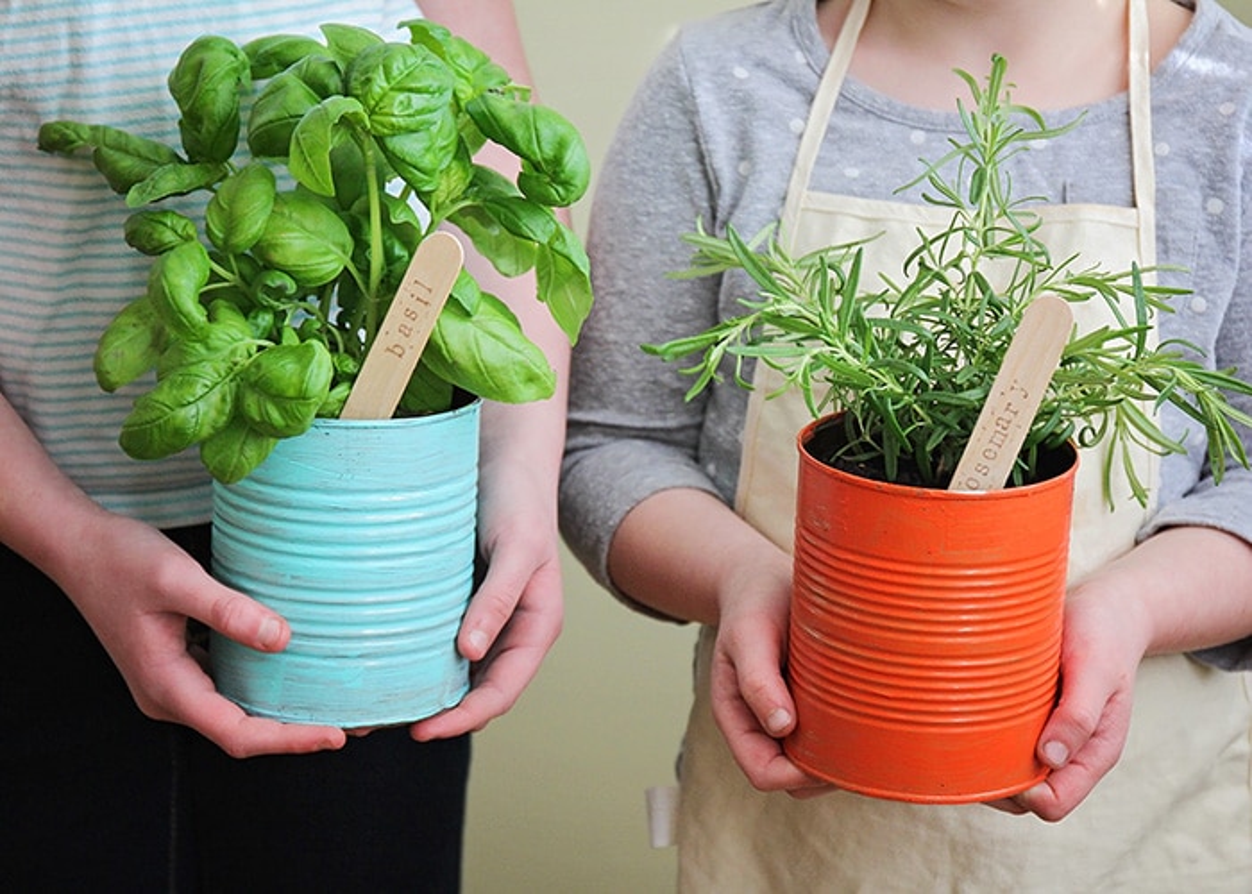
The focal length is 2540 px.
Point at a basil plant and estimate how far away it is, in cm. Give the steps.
Location: (329, 235)
Opposite edges: (99, 342), (571, 127)
Apparent size = sqrt((571 - 99)^2 + (342 - 127)^2) = 519 px
Actual size ≈ 19.7 cm
Distance = focal length * actual size / apparent size = 2540 * 19.7 / 519 = 96.4 cm
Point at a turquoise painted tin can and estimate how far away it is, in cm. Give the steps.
Location: (355, 569)
Opposite edges: (312, 723), (397, 419)
Apparent size = sqrt((397 - 312)^2 + (723 - 419)^2) = 316 px
Actual size ≈ 12.1 cm
Distance = focal length * actual size / apparent size = 2540 * 12.1 / 316 = 97.3 cm
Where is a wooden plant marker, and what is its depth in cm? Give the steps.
Location: (1015, 396)
Opposite edges: (972, 489), (1057, 297)
Apparent size = sqrt((1057 - 972)^2 + (489 - 297)^2) = 210 px
Actual size ≈ 7.7 cm
Distance = focal length * actual size / apparent size = 2540 * 7.7 / 210 = 93.1 cm
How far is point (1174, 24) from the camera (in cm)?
121.6
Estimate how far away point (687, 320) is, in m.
1.234
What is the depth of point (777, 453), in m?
1.208
